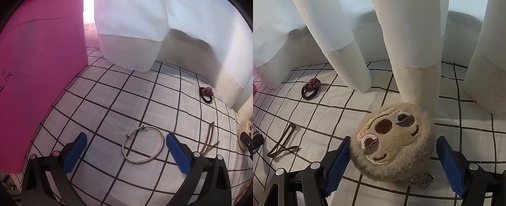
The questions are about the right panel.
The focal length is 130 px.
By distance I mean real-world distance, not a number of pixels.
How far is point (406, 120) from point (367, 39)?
0.498 feet

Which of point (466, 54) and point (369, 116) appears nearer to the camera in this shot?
point (369, 116)

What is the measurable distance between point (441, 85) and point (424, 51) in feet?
0.33

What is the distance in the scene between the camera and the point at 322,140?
0.485 feet

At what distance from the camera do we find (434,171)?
0.355 ft

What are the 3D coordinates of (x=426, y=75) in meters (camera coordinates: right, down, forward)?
(0.036, -0.022, 0.099)

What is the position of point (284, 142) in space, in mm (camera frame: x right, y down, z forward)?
(-139, 54, 154)

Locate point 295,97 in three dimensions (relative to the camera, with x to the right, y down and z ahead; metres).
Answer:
(-0.151, -0.011, 0.205)

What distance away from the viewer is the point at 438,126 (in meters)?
0.14

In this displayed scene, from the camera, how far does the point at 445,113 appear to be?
143 millimetres

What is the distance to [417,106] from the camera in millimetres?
111

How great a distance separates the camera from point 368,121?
111mm

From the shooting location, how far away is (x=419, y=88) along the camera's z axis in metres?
0.11

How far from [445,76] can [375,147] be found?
5.82 inches

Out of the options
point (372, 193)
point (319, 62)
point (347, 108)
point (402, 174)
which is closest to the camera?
point (402, 174)

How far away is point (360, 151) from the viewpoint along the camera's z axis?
0.323ft

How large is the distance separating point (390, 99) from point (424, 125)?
7.4 cm

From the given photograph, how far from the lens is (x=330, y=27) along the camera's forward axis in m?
0.11

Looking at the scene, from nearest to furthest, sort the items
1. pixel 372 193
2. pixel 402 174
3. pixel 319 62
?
pixel 402 174
pixel 372 193
pixel 319 62

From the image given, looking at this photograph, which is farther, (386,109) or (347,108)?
(347,108)

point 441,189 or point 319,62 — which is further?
point 319,62

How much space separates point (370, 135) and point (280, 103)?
0.689 ft

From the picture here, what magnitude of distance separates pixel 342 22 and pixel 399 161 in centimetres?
13.5
